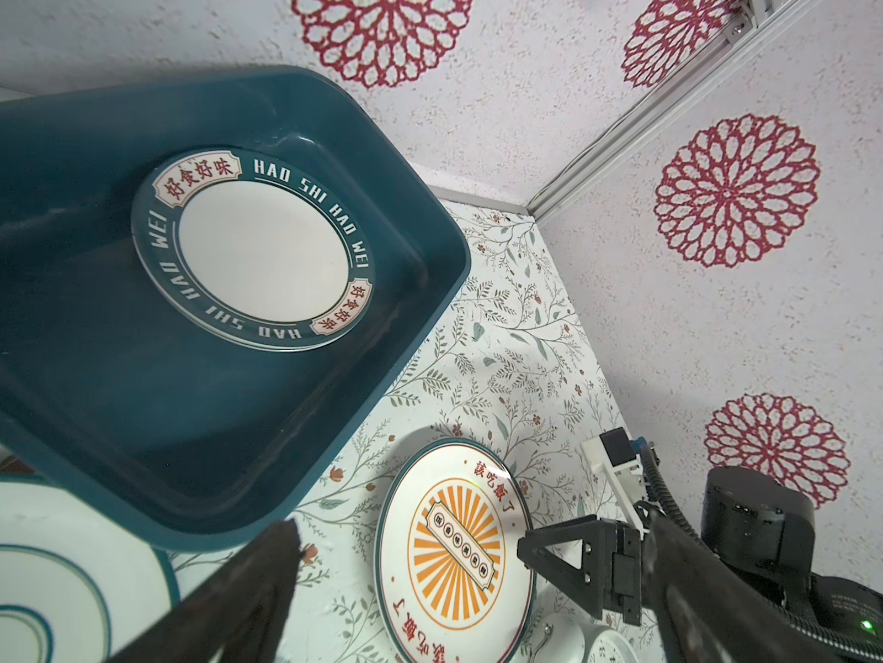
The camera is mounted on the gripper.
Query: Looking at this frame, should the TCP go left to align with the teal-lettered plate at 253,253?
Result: Yes
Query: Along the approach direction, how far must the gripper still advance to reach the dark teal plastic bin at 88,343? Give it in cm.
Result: Approx. 14.3 cm
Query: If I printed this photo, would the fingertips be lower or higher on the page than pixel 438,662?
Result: Higher
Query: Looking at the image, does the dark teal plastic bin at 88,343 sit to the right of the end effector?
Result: No
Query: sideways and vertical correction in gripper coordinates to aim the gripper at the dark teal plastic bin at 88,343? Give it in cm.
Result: 23.6 cm left, then 2.3 cm down
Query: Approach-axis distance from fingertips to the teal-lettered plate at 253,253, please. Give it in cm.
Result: Approx. 24.9 cm
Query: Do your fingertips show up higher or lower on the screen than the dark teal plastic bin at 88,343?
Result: Lower
